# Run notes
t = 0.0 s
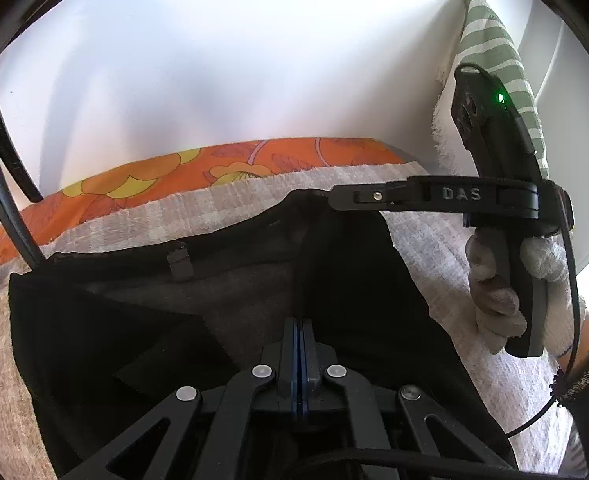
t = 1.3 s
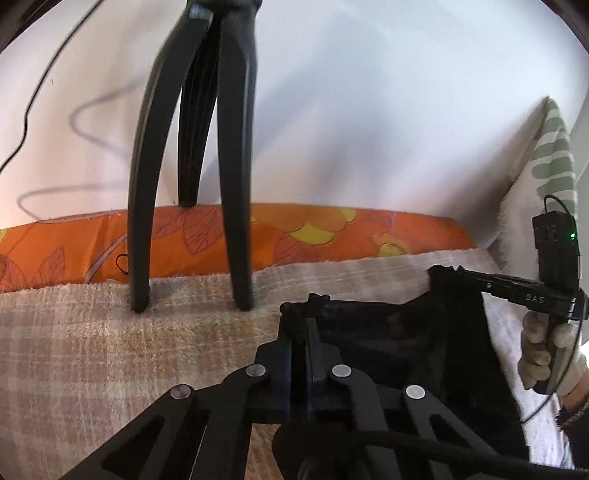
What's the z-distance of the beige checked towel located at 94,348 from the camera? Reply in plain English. Looks like 0.087 m.
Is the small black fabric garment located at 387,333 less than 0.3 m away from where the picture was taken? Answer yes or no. yes
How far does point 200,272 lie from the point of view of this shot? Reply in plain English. I'd estimate 0.150 m.
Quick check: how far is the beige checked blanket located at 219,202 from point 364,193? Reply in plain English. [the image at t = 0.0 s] Around 0.100 m, point to point.
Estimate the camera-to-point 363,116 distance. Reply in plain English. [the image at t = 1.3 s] Point 363,116 sits about 0.192 m away.
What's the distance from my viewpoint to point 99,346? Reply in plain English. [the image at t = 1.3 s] That's 0.088 m.
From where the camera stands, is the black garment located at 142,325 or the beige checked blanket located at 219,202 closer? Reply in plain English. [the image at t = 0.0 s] Looks like the black garment.
